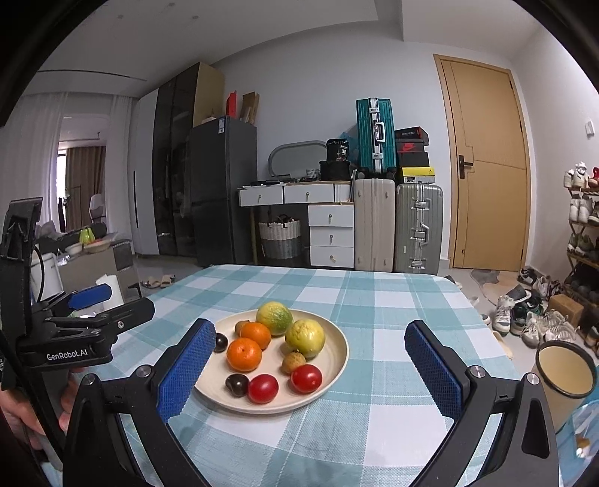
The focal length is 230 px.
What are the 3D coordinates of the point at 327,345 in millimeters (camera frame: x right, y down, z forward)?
(22, 112, 287)

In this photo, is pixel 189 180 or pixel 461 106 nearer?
pixel 461 106

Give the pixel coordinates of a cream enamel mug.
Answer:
(565, 371)

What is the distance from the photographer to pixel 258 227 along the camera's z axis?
211.0 cm

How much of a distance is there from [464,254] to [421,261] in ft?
2.48

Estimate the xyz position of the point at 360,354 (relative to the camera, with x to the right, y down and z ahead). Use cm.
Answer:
(6.5, 12.3, 27.7)

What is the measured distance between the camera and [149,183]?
7.513 feet

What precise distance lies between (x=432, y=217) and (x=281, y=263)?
1.24 meters

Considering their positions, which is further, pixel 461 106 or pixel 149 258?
pixel 149 258

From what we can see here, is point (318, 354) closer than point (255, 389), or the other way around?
point (255, 389)

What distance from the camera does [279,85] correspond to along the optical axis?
1.95m

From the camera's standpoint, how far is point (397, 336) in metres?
0.31

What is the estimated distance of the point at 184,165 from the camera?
2.10 metres

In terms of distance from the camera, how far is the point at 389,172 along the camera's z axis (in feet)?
5.05

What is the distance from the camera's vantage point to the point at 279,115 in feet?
6.72

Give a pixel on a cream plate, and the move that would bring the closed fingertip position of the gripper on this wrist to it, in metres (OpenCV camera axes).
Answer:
(332, 359), offset (0.026, 0.085, 0.131)

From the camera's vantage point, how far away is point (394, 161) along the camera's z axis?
1500mm

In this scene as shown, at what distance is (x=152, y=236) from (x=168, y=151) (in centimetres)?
110.9

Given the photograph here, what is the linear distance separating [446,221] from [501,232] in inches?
24.80
